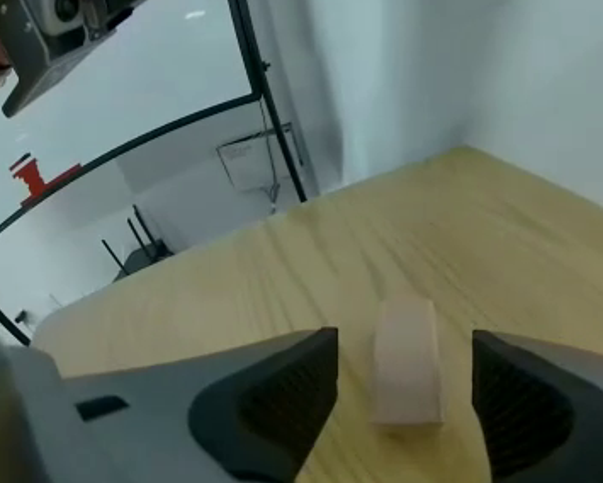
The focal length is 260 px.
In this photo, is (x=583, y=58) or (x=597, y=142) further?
(x=597, y=142)

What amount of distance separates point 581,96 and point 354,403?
0.297 metres

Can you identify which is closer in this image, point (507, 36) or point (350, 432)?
point (350, 432)

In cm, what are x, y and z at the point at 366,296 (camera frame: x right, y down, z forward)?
(4.2, 3.8, 17.2)

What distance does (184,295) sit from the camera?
0.778 feet

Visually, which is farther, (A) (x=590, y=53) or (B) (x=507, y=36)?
(B) (x=507, y=36)

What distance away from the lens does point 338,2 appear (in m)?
0.438

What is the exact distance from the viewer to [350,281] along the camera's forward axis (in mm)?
186

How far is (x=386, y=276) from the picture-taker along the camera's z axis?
17.7 centimetres

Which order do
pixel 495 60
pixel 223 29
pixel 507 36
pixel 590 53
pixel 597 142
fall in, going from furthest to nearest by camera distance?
pixel 223 29
pixel 495 60
pixel 507 36
pixel 597 142
pixel 590 53

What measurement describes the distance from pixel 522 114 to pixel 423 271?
0.210 metres

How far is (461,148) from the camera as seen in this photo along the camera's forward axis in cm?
28.0

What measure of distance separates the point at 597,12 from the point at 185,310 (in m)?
0.420

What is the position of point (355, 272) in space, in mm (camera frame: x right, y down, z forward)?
(39, 24, 190)

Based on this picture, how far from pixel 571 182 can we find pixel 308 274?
0.891 feet

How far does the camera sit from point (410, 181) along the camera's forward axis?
25.6cm

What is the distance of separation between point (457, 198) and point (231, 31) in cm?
60.1

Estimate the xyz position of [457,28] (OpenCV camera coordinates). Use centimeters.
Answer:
(16.7, -25.9, 20.4)

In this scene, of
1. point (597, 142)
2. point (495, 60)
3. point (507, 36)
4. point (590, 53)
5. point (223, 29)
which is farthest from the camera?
point (223, 29)

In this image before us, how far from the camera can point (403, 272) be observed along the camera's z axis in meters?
0.174

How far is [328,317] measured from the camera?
0.172m

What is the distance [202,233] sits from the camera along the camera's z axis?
3.821ft

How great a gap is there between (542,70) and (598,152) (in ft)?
0.323
